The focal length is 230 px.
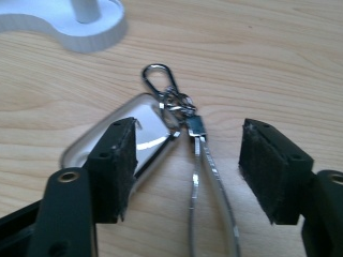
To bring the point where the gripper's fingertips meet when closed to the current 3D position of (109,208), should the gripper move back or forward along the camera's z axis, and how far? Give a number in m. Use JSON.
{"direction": "back", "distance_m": 0.037}

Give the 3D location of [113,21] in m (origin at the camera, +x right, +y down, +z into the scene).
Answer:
(-0.046, -0.085, 0.182)

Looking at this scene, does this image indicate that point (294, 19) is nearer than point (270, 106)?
No

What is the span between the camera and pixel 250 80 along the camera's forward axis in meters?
0.167

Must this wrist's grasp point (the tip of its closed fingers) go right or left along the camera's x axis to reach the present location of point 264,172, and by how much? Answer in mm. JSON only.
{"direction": "right", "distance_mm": 25}

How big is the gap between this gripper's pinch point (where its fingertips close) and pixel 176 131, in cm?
2.2

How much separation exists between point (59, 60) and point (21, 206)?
0.363 ft

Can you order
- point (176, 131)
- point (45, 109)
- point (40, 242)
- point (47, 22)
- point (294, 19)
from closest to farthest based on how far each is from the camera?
point (40, 242) < point (176, 131) < point (45, 109) < point (47, 22) < point (294, 19)

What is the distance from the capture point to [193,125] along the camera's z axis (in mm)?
130

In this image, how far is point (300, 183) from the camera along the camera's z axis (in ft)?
0.235

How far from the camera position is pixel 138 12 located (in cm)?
21.0

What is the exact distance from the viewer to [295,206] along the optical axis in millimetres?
75

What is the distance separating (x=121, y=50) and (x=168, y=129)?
0.290 feet

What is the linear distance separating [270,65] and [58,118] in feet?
0.509

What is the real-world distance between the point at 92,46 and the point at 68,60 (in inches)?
0.86

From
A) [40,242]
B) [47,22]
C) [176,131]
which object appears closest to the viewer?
[40,242]

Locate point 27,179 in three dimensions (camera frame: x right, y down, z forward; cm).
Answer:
(-8.1, 2.9, 12.9)

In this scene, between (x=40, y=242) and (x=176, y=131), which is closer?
(x=40, y=242)

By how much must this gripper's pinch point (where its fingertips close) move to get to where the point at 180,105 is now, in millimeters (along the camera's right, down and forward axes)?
(-3, -20, 30)

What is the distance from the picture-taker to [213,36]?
0.631 ft

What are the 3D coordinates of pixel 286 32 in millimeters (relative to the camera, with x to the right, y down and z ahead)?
(97, -81, 195)

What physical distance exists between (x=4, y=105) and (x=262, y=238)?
0.582ft

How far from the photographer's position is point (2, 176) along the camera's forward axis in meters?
0.130

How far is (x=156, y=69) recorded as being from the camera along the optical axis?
0.173 metres

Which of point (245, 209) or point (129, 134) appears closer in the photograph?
point (129, 134)

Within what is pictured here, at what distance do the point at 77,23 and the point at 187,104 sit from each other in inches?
4.42

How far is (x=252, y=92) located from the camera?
161 millimetres
